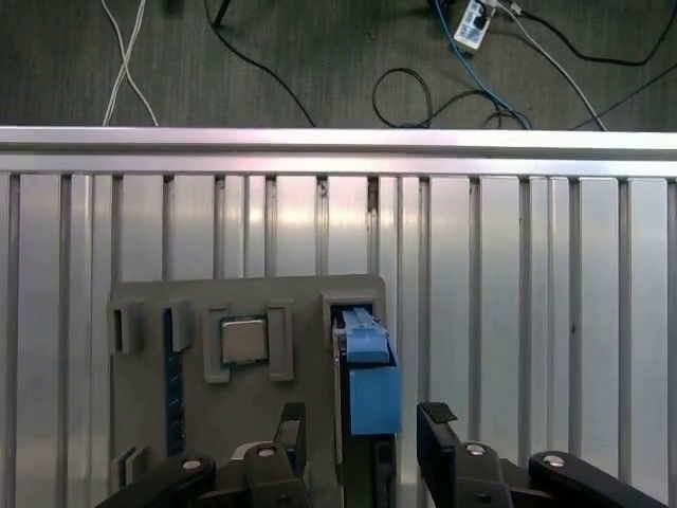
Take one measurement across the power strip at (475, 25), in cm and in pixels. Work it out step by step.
Real size ~ 7.8 cm
Endpoints: (461, 20), (487, 30)
Size in the image = sqrt((487 - 461)**2 + (30 - 20)**2) = 28 px
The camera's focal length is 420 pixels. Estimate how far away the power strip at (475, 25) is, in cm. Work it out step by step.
Distance = focal length * real size / size in the image = 420 * 7.8 / 28 = 117.0 cm
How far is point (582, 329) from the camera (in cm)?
33.0
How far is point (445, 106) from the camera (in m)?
1.191
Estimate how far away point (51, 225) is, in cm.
32.5
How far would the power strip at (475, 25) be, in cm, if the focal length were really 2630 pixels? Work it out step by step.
Distance = focal length * real size / size in the image = 2630 * 7.8 / 28 = 732.6 cm
